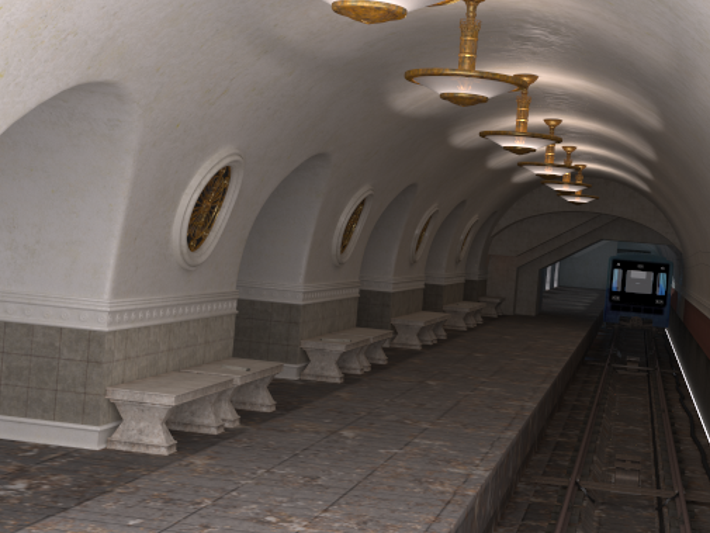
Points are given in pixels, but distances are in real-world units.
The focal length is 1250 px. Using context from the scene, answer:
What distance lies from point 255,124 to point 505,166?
1463 cm

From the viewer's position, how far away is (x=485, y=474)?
10530 millimetres

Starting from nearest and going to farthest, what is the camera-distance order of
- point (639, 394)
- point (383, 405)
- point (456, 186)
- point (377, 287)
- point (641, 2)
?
1. point (641, 2)
2. point (383, 405)
3. point (377, 287)
4. point (456, 186)
5. point (639, 394)

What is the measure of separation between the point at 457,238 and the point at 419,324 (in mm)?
6753

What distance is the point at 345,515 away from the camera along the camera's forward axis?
339 inches

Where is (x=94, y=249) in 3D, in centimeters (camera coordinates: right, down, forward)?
(-212, -14, 1034)

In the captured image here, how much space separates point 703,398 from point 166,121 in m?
16.2

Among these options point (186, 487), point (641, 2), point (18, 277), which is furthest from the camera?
point (18, 277)

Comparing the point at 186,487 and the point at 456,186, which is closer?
the point at 186,487

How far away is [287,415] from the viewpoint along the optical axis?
13.0 m

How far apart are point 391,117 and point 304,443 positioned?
5.43 m

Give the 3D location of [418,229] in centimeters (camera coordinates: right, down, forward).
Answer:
(117, -68, 2301)

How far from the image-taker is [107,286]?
1034cm

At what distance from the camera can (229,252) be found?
1309cm

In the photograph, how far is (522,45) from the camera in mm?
12702

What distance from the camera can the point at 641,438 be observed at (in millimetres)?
21252

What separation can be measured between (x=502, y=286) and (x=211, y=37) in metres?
27.0

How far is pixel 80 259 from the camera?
34.0 feet

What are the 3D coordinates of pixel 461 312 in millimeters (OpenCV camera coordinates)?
(2399, 1041, 27894)

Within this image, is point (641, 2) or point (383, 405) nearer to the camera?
point (641, 2)

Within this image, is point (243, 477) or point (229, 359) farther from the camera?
point (229, 359)

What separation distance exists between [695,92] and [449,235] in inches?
687

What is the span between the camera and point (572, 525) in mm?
13498
